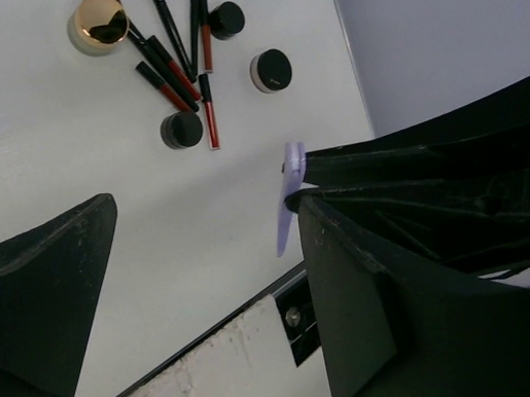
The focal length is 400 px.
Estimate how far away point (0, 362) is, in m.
0.074
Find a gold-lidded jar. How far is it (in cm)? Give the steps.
Pixel: (99, 24)
Opposite edges: (76, 47), (119, 3)
Span in pixels = √((119 - 76)² + (47 - 3)²) = 62 px
True span ≈ 6.8 cm
Distance = focal length × true span / span in pixels = 400 × 6.8 / 62 = 43.9 cm
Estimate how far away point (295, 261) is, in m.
0.619
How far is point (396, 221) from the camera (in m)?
0.174
